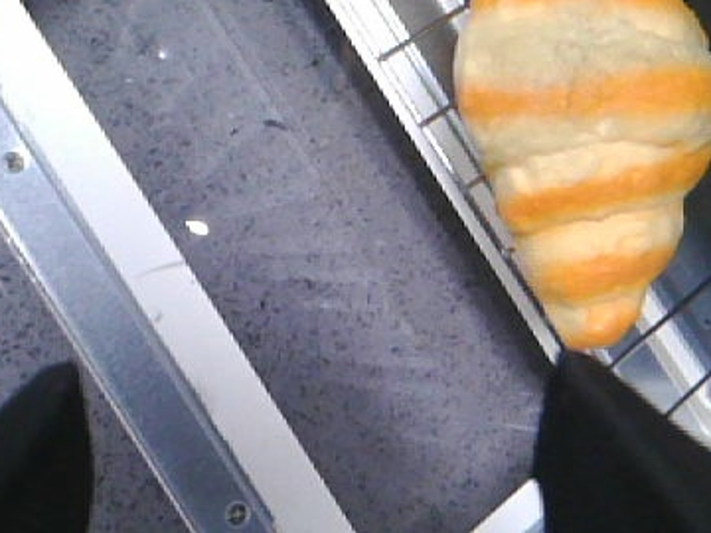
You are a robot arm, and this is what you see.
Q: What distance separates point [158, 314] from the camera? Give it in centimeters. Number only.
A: 29
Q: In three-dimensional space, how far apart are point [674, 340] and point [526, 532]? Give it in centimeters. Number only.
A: 8
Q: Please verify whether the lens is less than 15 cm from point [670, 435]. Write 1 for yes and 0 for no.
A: 1
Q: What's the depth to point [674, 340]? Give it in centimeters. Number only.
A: 34
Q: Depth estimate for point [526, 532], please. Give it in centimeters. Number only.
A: 33
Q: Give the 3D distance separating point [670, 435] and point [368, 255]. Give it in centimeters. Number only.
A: 26
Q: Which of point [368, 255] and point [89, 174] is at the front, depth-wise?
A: point [89, 174]
